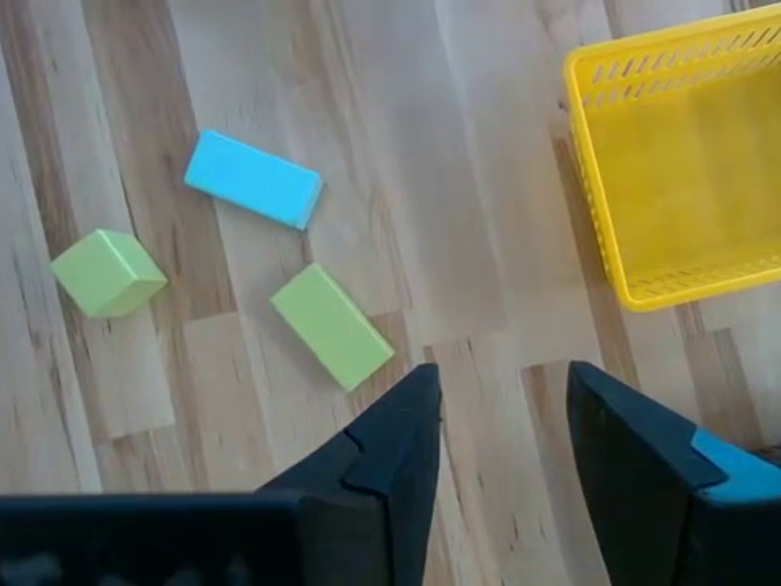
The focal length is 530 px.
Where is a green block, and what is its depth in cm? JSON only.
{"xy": [349, 347], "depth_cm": 26.0}
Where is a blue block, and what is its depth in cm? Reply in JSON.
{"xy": [244, 176], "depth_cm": 25.9}
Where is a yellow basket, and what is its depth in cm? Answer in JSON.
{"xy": [759, 131], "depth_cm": 27.9}
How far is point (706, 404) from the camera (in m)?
0.278
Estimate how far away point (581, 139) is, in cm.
22.7
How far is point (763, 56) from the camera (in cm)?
25.7
